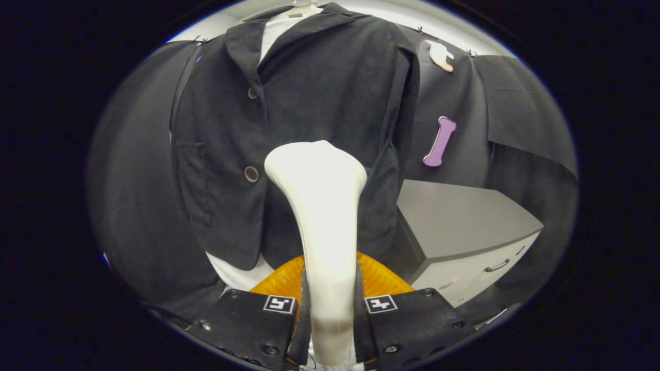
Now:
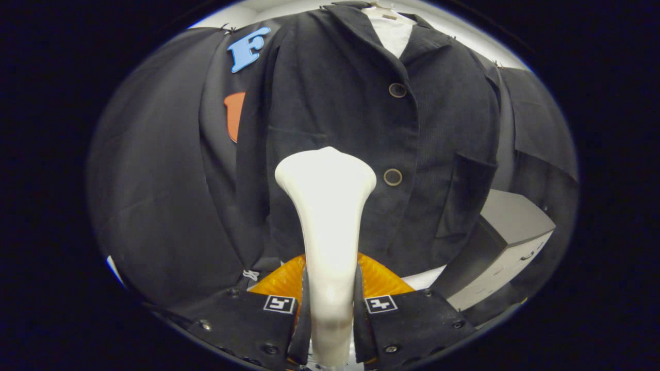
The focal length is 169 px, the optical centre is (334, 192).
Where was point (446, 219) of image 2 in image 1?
hidden
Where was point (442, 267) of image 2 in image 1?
hidden
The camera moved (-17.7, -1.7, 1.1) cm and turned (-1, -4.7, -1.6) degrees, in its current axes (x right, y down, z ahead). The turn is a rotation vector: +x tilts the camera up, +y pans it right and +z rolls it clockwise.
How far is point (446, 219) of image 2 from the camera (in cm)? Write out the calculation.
Match in image 1: hidden, so can't triangulate
Depth by eye ≈ 23.4 cm
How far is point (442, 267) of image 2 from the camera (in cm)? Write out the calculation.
Match in image 1: hidden, so can't triangulate
Depth by eye ≈ 27.2 cm
